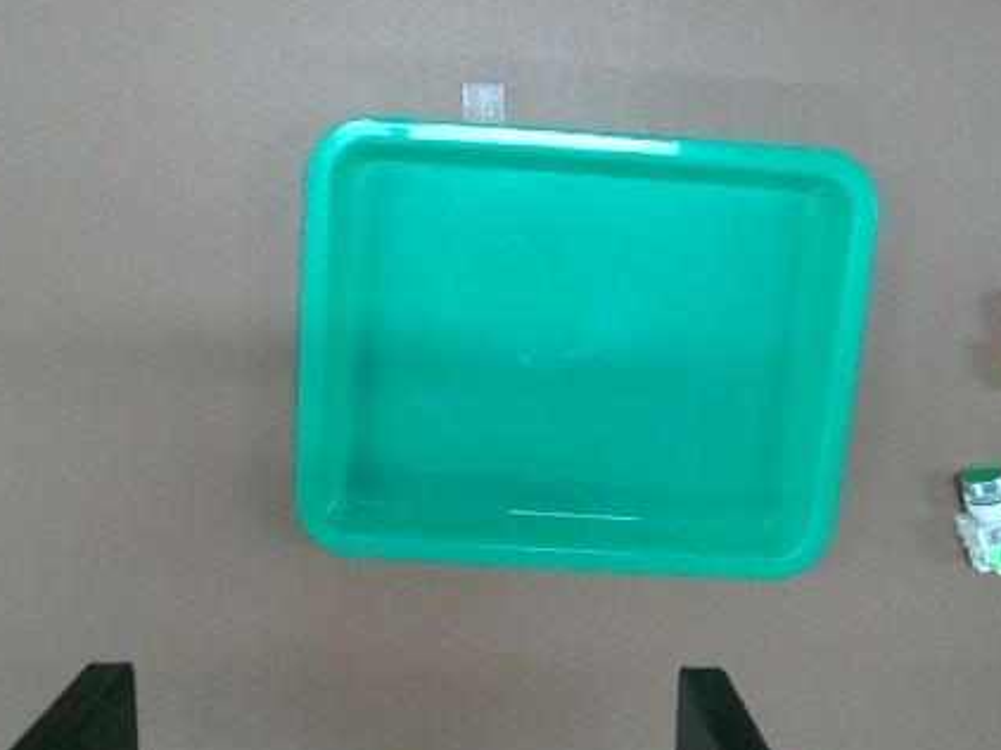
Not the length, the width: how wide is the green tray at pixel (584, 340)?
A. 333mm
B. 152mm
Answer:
A.
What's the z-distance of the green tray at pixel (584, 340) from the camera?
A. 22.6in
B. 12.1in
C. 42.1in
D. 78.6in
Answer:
A.
